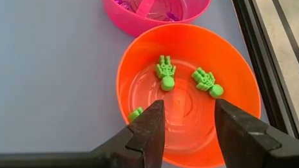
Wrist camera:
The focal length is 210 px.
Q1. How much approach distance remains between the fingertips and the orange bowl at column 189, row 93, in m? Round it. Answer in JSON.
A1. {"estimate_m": 0.09}

